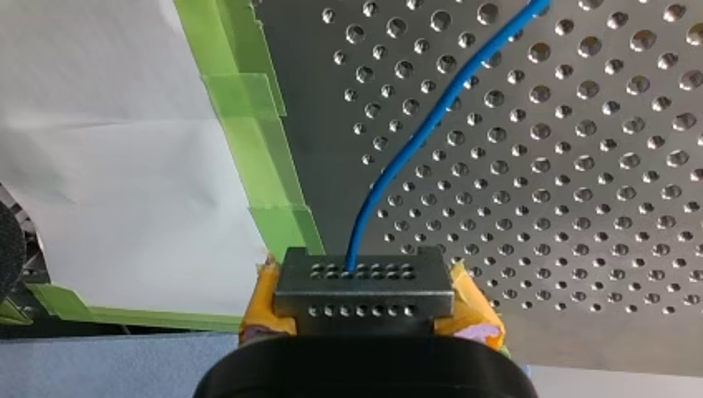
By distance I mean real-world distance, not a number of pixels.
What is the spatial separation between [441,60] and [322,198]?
0.117m

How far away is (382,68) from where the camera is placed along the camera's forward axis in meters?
0.247

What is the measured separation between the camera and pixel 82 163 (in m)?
0.364

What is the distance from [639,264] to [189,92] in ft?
0.916

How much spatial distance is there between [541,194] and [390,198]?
0.283 ft

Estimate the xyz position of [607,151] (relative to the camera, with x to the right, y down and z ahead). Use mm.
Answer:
(127, -31, 251)

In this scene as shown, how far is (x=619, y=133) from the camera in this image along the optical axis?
0.797 ft

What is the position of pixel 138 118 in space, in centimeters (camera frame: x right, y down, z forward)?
(-13.6, -6.0, 31.6)

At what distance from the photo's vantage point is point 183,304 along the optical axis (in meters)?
0.452

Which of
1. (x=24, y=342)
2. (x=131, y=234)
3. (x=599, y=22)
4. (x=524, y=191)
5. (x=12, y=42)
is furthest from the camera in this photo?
(x=24, y=342)

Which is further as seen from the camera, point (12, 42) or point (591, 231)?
point (12, 42)

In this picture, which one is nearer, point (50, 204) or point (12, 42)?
point (12, 42)

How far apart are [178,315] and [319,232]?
0.211m

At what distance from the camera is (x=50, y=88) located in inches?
12.80

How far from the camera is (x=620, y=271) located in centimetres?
29.9

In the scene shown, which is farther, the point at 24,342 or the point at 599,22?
the point at 24,342

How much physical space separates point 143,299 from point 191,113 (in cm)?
23.9

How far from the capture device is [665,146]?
0.240 m

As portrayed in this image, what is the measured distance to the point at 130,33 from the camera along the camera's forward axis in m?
0.274

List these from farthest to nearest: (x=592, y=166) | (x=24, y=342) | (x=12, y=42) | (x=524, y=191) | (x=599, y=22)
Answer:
(x=24, y=342) → (x=12, y=42) → (x=524, y=191) → (x=592, y=166) → (x=599, y=22)

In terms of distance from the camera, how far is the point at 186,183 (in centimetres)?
34.1

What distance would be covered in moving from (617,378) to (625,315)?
0.084 meters

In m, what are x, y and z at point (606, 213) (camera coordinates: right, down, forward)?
(0.139, 0.000, 0.276)
